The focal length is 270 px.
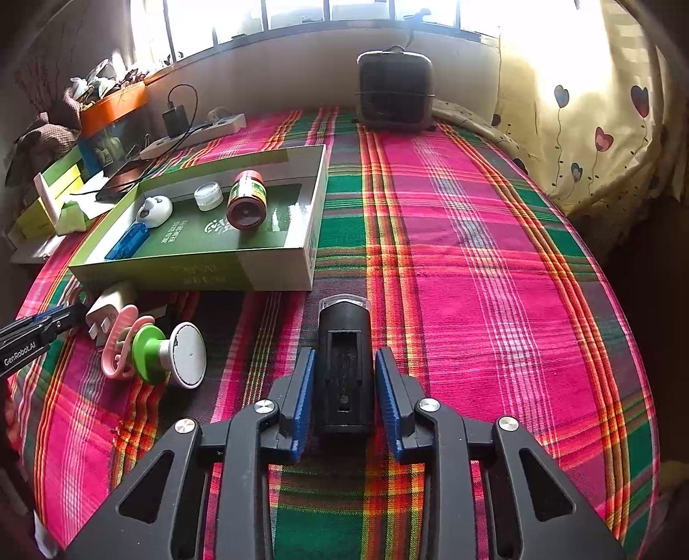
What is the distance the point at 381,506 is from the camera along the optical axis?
0.273 ft

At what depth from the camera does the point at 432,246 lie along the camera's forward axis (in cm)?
17.9

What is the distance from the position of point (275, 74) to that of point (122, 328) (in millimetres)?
598

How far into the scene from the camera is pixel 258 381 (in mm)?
124

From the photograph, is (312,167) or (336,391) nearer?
(336,391)

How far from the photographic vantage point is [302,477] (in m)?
0.094

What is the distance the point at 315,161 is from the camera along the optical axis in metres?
0.230

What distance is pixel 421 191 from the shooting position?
0.752 feet

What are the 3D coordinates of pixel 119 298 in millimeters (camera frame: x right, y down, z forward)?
(-153, 7, 134)

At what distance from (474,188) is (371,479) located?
264mm

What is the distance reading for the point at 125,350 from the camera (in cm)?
11.2

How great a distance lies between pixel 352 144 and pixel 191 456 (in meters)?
0.356

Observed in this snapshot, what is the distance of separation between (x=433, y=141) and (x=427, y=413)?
0.368m

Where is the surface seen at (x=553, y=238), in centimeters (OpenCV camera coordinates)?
(19.2, -4.6, 18.2)

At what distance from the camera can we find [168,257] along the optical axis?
5.37 inches

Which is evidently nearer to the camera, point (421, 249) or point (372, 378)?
point (372, 378)

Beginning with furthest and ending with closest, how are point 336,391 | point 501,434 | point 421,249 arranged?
1. point 421,249
2. point 336,391
3. point 501,434

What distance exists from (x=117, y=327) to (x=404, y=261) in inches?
7.52

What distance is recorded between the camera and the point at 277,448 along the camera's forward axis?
2.56 inches

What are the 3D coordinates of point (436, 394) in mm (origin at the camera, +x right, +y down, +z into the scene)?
(45, 50, 114)

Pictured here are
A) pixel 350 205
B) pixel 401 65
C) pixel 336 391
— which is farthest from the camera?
pixel 401 65

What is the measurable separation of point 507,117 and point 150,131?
92.8cm

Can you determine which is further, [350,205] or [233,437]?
[350,205]
